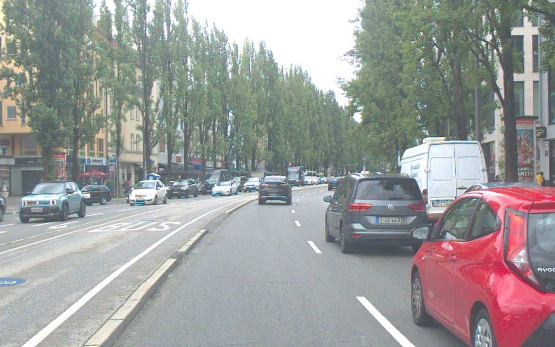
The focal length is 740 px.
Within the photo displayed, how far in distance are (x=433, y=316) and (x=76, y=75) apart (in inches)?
2402

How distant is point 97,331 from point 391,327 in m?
3.00

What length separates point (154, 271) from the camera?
11.0 m

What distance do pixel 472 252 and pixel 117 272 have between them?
6296 mm

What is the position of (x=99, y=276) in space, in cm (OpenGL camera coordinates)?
(-254, -139, -1045)

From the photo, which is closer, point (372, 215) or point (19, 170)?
point (372, 215)

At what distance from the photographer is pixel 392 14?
3907 centimetres

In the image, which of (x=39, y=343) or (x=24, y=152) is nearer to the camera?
(x=39, y=343)

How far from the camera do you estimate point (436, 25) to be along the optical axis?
1238 inches

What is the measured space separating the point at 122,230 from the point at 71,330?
13506 mm

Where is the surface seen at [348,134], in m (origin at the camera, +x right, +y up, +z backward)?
(6.38, 3.30, -66.41)

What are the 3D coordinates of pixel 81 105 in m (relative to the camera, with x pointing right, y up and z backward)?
(-17.59, 5.80, -65.83)

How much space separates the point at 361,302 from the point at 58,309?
11.9ft

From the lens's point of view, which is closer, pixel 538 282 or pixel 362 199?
pixel 538 282

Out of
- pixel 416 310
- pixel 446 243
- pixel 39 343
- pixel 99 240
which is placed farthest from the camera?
pixel 99 240

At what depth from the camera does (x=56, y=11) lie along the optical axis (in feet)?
193

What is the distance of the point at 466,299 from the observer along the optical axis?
6170 millimetres

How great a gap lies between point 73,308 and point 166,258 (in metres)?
4.92

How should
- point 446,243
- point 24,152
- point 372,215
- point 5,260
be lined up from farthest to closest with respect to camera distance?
point 24,152, point 372,215, point 5,260, point 446,243

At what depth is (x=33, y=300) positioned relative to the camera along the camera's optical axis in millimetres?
8526

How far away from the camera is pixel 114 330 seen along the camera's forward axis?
6815 mm

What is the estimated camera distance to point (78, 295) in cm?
874

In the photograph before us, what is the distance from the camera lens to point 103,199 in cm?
5431
